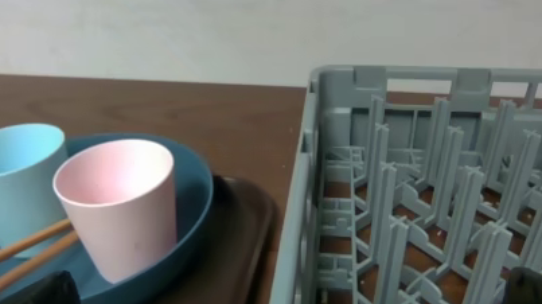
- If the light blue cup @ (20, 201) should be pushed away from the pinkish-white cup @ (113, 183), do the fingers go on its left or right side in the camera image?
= right
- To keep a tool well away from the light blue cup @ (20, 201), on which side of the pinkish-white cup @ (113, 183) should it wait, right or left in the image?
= right
